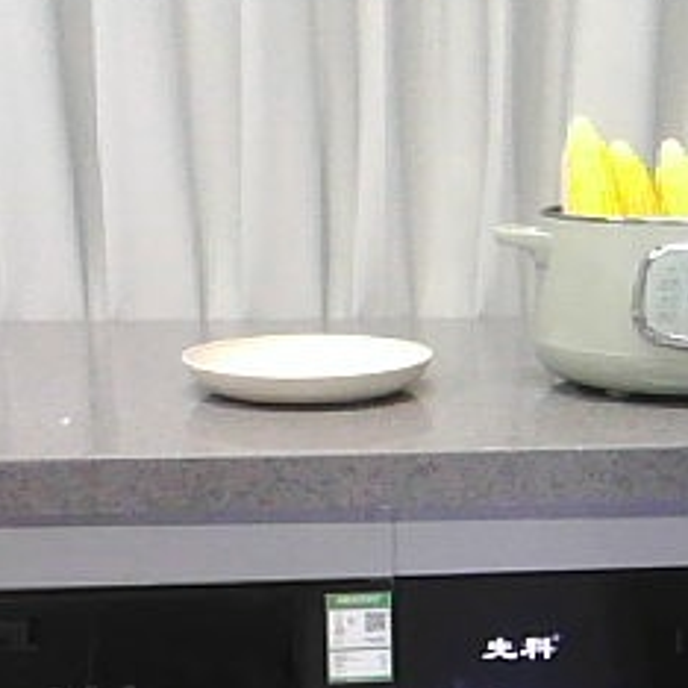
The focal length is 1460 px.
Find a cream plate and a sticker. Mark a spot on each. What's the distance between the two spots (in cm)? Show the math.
Cream plate: pixel (245, 380), depth ≈ 105.4 cm
Sticker: pixel (357, 613), depth ≈ 97.6 cm
Difference in the image plane ≈ 18.5 cm
Depth difference = 105.4 - 97.6 = 7.8 cm
Distance = sqrt(difference in the image plane^2 + depth difference^2) = sqrt(18.5^2 + 7.8^2) = 20.1 cm
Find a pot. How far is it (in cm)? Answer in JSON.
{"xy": [651, 304], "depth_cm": 103.2}
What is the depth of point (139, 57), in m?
1.444
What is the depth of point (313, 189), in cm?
150.1
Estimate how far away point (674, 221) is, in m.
1.022
